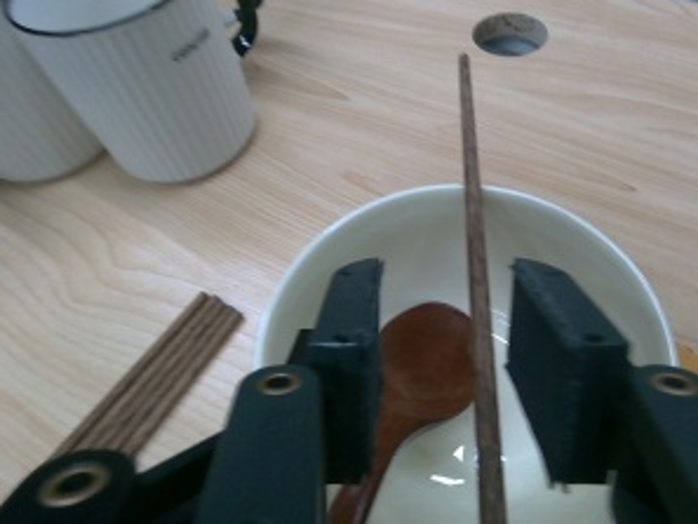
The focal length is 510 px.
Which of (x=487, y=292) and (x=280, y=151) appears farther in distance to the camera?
(x=280, y=151)

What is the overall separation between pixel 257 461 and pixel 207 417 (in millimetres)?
175

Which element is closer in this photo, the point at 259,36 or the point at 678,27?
the point at 678,27

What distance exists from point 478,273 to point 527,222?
0.138ft

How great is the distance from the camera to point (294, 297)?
6.65 inches

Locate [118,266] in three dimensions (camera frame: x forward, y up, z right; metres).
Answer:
(0.274, -0.003, -0.117)

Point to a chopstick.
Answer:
[478, 278]

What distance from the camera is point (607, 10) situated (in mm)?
330

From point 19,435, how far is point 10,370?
3.5 centimetres

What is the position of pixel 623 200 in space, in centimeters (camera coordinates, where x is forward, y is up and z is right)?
(24.4, 3.1, 13.9)

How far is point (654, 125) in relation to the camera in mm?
267

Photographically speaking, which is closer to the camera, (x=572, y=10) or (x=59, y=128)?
(x=59, y=128)

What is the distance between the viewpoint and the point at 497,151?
275 millimetres

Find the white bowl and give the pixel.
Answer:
(635, 294)

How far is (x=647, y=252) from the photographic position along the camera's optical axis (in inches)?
8.88

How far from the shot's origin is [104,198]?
11.97 inches

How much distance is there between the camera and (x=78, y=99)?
0.256 meters

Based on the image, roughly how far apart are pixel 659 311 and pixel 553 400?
8.4 cm

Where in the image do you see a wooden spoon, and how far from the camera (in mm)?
[417,367], 182 mm

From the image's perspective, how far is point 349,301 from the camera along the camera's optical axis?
0.091 meters
